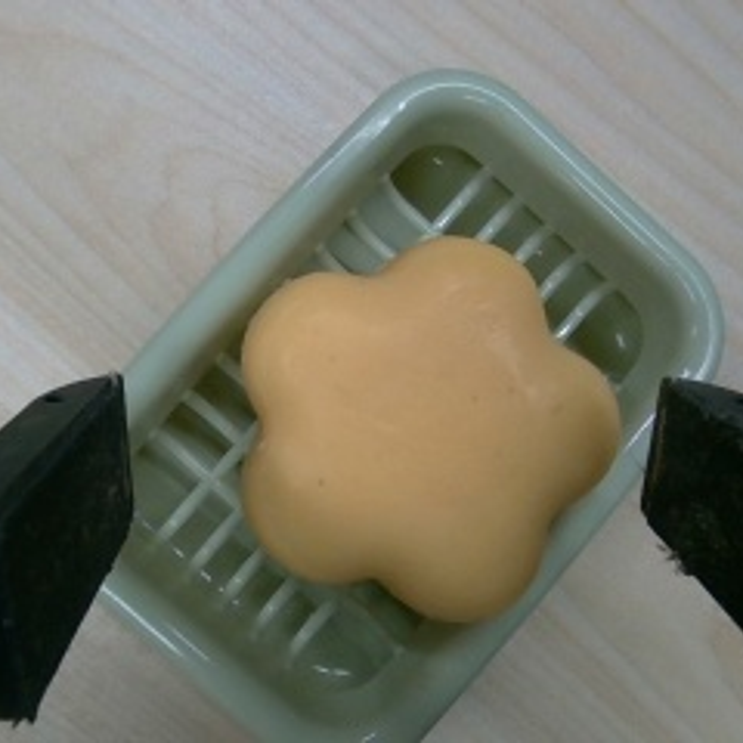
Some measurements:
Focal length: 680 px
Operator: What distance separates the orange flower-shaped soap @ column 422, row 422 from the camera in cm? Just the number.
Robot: 10.5
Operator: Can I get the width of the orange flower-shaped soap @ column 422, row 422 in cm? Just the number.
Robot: 6.0
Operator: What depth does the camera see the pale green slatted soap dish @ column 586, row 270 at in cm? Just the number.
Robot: 14.2
